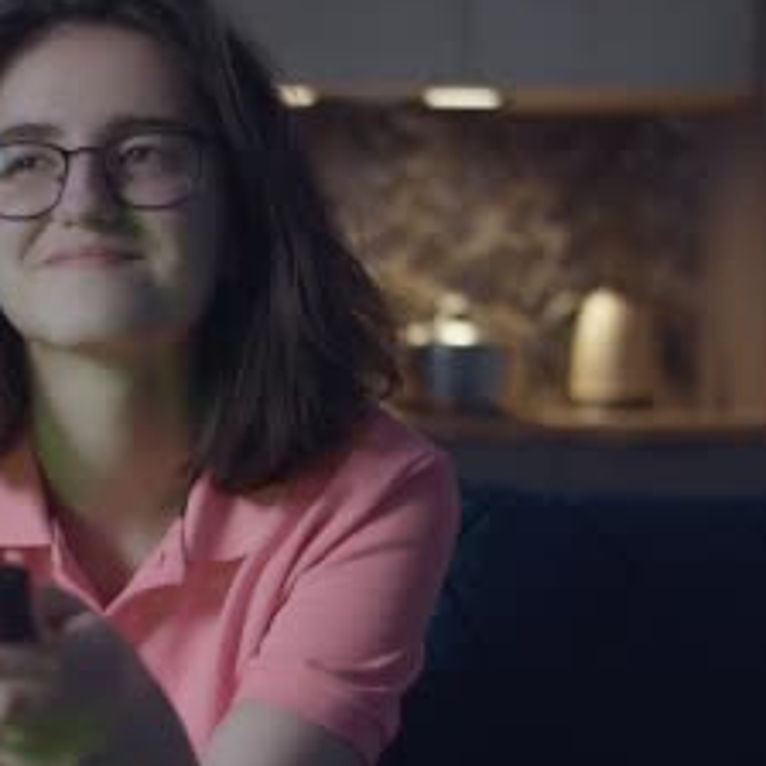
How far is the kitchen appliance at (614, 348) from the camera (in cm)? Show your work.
Opposite edges: (609, 286), (609, 408)
Physical size: about 25.0 cm
Size in the image = 408 - 286 = 122 px
Focal length: about 2110 px
Depth = focal length * physical size / size in the image = 2110 * 25.0 / 122 = 432.4 cm
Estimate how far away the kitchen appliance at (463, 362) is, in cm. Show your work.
Opposite edges: (456, 292), (456, 416)
Physical size: about 24.7 cm
Size in the image = 416 - 292 = 124 px
Depth = focal length * physical size / size in the image = 2110 * 24.7 / 124 = 420.3 cm
